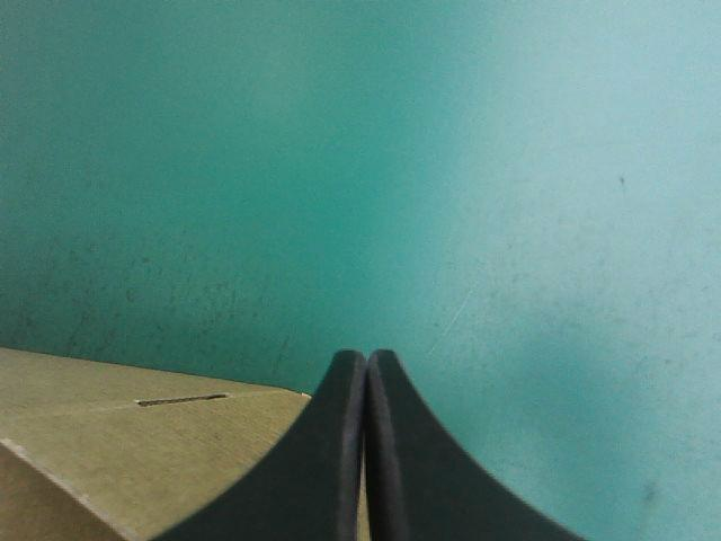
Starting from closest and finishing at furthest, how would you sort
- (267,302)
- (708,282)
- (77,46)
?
(708,282) → (267,302) → (77,46)

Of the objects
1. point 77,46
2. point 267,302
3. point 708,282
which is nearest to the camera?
point 708,282

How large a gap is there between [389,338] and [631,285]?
123 millimetres

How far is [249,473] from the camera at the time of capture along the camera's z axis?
0.07 metres

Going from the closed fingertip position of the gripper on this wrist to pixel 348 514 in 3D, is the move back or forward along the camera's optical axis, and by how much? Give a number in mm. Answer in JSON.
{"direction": "back", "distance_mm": 58}

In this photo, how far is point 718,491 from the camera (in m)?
0.24

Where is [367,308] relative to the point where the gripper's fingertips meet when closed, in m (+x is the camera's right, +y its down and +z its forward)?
(0.004, 0.003, 0.187)

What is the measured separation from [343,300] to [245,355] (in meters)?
0.07

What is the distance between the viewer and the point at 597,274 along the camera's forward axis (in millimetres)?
272

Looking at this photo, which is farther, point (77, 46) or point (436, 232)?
point (77, 46)

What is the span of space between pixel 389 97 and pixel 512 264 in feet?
0.40

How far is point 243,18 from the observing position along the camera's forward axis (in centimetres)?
37.8

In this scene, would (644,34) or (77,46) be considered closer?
(644,34)

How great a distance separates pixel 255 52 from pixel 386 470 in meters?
0.34

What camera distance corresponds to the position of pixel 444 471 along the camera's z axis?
75mm

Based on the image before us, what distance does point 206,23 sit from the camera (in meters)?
0.39

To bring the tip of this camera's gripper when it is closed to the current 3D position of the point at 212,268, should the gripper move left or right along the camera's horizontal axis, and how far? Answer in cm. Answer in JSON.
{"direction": "left", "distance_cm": 9.4}

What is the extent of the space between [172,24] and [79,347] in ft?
0.77

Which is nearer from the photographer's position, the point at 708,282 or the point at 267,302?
the point at 708,282

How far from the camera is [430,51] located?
0.33 metres

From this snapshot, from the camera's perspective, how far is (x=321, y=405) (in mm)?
94

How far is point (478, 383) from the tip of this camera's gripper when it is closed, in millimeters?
174

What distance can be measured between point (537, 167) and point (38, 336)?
1.141 ft

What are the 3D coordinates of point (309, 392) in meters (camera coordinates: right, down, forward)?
(-0.028, 0.083, 0.313)

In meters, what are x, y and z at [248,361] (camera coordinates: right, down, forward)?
(-0.065, 0.069, 0.330)

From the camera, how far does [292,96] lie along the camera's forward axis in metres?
0.35

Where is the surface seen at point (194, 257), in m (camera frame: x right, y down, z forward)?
(-0.105, 0.008, 0.357)
